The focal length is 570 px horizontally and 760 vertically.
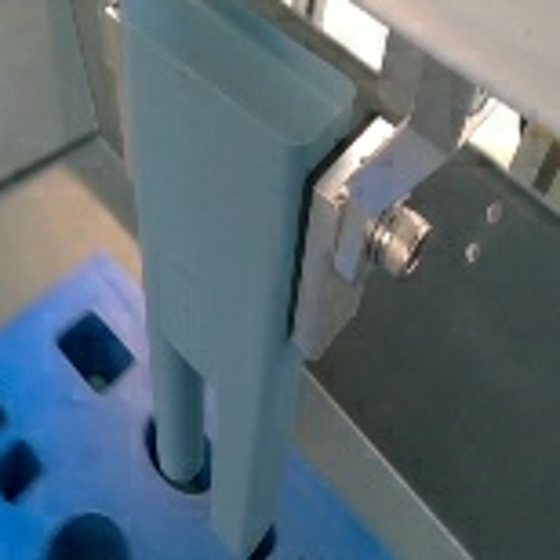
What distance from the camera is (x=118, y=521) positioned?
268 millimetres

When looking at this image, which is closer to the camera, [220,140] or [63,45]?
[220,140]

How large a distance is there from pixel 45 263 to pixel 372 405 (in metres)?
0.250

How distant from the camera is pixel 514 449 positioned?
0.323 metres

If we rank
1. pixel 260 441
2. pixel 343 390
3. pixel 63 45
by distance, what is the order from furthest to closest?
1. pixel 63 45
2. pixel 343 390
3. pixel 260 441

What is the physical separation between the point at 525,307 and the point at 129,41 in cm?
24.8

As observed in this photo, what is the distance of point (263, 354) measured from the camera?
143 millimetres

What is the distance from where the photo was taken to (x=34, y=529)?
0.847 feet

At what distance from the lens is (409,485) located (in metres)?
0.366

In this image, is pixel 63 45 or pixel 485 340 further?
pixel 63 45

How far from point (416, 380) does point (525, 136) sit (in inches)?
4.76

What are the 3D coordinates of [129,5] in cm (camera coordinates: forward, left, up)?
(12.1, 3.2, 4.4)

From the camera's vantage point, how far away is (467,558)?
1.139ft

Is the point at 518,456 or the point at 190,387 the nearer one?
the point at 190,387

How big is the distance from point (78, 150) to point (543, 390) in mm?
380

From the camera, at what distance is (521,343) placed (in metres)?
0.311

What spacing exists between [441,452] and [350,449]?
5.6 cm

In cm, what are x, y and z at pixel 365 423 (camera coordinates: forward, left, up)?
(38.0, -5.6, -7.2)

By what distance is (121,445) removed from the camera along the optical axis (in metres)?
0.291

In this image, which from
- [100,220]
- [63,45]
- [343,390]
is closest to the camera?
[343,390]

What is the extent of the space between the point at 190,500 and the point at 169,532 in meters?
0.017

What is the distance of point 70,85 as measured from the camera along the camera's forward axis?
48.5 centimetres

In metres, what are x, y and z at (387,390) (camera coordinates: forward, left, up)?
(0.367, -0.067, -0.053)
